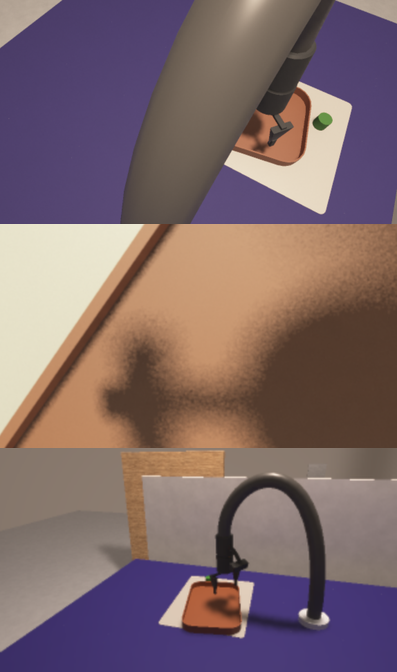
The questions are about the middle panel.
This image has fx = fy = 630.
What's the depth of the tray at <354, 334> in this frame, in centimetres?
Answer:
16 centimetres
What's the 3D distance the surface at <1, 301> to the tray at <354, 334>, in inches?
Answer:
4 inches
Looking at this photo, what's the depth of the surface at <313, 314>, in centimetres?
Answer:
16 centimetres
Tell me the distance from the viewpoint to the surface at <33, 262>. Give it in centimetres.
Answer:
17 centimetres
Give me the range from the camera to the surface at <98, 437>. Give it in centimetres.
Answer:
18 centimetres
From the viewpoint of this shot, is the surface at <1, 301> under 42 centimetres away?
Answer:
yes
